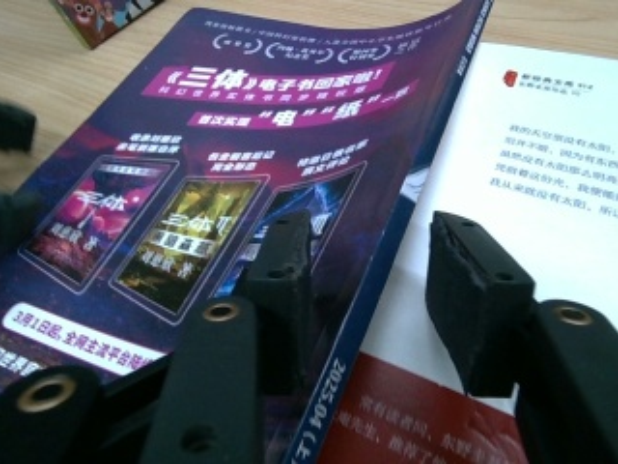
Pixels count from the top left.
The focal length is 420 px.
Query: How far does the white book located at (x=603, y=174) lie from the point of view of this shot? No need to be exact. Tell me briefly.
Result: Close to 12 cm.
Query: Pick the nearer of pixel (x=601, y=263) and the magazine located at (x=217, y=174). Tell me briefly.
Result: Pixel (x=601, y=263) is nearer.
Query: How much distance lies between the magazine located at (x=217, y=174) and the white book located at (x=603, y=174), point to point? No need to be exact. Tell me briefly.
Result: I'd say 14 cm.
Query: Between pixel (x=147, y=72) and pixel (x=601, y=263), what's the distance? No need to be exact. Tell me briefly.
Result: About 24 cm, straight-line.
Query: From where the camera is, is pixel (x=601, y=182) the more distant one compared to pixel (x=516, y=435)?
Result: yes
Query: Checking: how far is pixel (x=207, y=118) from my camera right now? No need to be exact. Tell me briefly.
Result: It's 21 cm away.
